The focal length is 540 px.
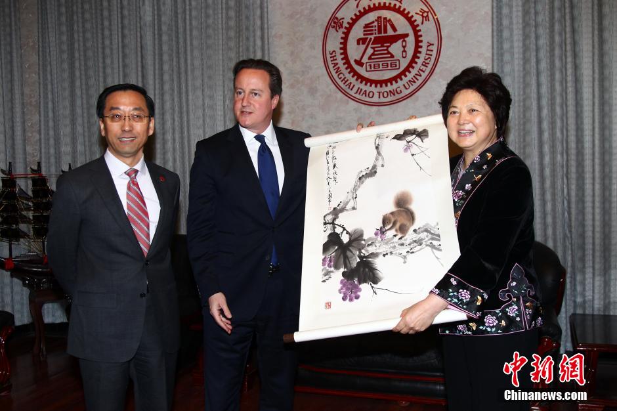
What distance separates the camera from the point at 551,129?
3709mm

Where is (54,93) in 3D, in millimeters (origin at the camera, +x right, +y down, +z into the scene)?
(-2354, -1038, 4992)

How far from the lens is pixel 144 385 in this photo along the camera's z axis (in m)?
2.07

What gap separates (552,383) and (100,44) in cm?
448

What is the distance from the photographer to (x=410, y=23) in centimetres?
397

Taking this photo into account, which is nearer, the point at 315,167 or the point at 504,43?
the point at 315,167

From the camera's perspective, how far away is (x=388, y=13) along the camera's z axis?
13.2 feet

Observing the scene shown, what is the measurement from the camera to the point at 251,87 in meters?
2.16

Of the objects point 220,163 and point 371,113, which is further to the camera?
point 371,113

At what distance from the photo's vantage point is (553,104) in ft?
12.2

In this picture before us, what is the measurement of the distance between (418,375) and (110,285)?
2041 mm

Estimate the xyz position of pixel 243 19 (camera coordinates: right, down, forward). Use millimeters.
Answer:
(-525, -1496, 4324)

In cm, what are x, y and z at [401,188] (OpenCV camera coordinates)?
(32, -6, 185)

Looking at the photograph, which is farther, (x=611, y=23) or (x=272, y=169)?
(x=611, y=23)

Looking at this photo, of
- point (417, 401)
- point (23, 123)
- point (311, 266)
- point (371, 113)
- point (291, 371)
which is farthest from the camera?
point (23, 123)

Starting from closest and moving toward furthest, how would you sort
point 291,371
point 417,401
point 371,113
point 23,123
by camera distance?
1. point 291,371
2. point 417,401
3. point 371,113
4. point 23,123

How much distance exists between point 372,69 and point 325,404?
7.93ft

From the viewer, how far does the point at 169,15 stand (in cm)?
459

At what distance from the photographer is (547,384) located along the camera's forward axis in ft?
9.98

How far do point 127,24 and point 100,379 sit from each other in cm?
368

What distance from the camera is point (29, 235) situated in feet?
16.1

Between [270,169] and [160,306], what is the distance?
0.69 meters

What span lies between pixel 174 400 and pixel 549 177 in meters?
2.89
